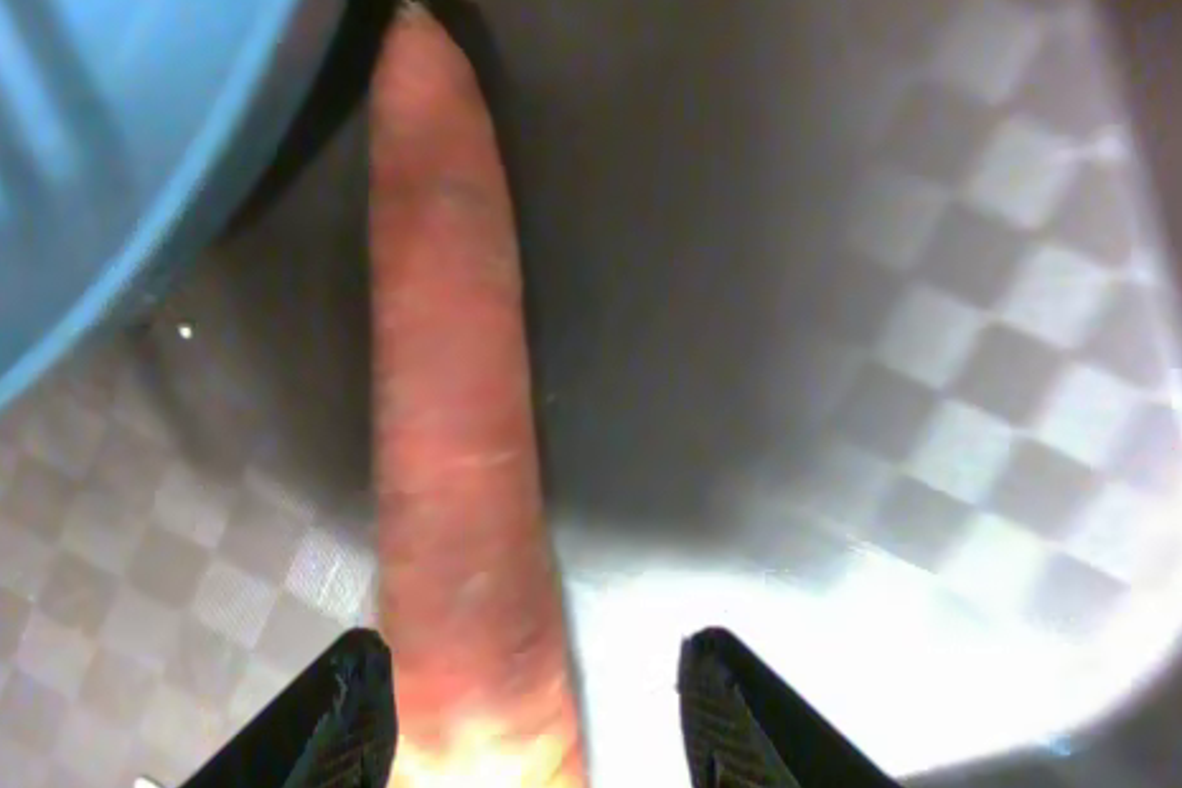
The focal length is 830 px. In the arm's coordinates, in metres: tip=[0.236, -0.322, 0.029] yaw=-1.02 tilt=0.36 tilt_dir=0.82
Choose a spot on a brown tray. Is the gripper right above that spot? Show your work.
Brown tray: pixel (903, 303)
Going straight down, the gripper lands at: (525, 644)
Error right in the image ≈ 0.051 m
Error up in the image ≈ 0.043 m
Image right, in the arm's axes = (cos(yaw), sin(yaw)) = (cos(-1.02), sin(-1.02)) = (0.523, -0.852)
Image up, in the arm's axes = (-sin(yaw), cos(yaw)) = (0.852, 0.523)
Move = error right × image right + error up × image up = 0.051 × (0.523, -0.852) + 0.043 × (0.852, 0.523) = (0.063, -0.021) m
Target = tip + move = (0.236, -0.322) + (0.063, -0.021) = (0.299, -0.343) m
Length of the move = √(0.063² + (-0.021)²) = 0.066 m
Lined up (within 0.02 m)? 0.066 ≥ 0.02, so no
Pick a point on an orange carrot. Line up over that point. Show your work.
Orange carrot: pixel (458, 380)
Going straight down, the gripper lands at: (525, 644)
Error right in the image ≈ -0.008 m
Error up in the image ≈ 0.032 m
Image right, in the arm's axes = (cos(yaw), sin(yaw)) = (cos(-1.02), sin(-1.02)) = (0.523, -0.852)
Image up, in the arm's axes = (-sin(yaw), cos(yaw)) = (0.852, 0.523)
Move = error right × image right + error up × image up = -0.008 × (0.523, -0.852) + 0.032 × (0.852, 0.523) = (0.023, 0.024) m
Target = tip + move = (0.236, -0.322) + (0.023, 0.024) = (0.259, -0.298) m
Length of the move = √(0.023² + 0.024²) = 0.033 m
Already lined up (within 0.02 m)? 0.033 ≥ 0.02, so no
